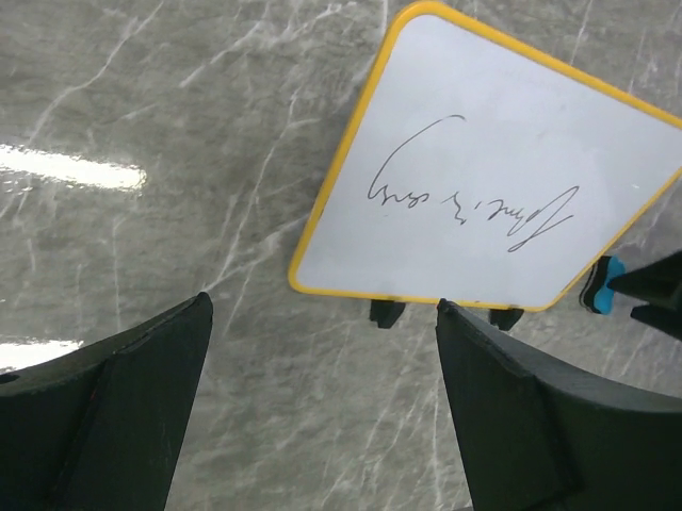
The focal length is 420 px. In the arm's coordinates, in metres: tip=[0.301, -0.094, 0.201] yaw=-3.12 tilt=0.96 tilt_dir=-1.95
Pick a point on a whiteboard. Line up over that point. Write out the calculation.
Whiteboard: at (490, 181)
Where the gripper would land: (214, 275)
Offset right in the picture ≈ 0.172 m
Offset up in the picture ≈ 0.069 m
Picture right, in the arm's axes = (cos(yaw), sin(yaw)) = (cos(-3.12), sin(-3.12)) = (-1.000, -0.022)
Picture up, in the arm's axes = (-sin(yaw), cos(yaw)) = (0.022, -1.000)
Move = offset right × picture right + offset up × picture up = 0.172 × (-1.000, -0.022) + 0.069 × (0.022, -1.000) = (-0.170, -0.073) m
Target = tip + move = (0.301, -0.094) + (-0.170, -0.073) = (0.131, -0.167) m
Distance to move = √((-0.170)² + (-0.073)²) = 0.185 m
Lined up before moving (within 0.02 m)? 0.185 ≥ 0.02, so no
